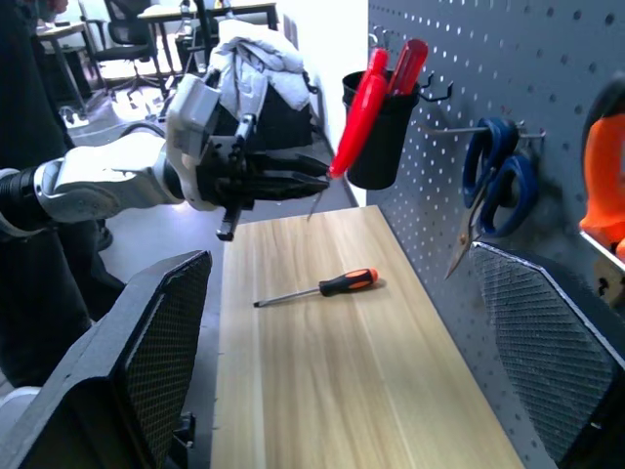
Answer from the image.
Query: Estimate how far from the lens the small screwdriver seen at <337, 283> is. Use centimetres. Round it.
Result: 55 cm.
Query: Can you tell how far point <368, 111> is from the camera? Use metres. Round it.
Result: 0.32 m.
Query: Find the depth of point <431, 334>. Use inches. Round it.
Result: 19 in.
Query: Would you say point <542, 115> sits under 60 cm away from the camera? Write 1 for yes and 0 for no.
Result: 1
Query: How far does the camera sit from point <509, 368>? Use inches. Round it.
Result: 3 in.
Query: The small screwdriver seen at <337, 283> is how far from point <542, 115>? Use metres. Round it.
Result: 0.35 m.
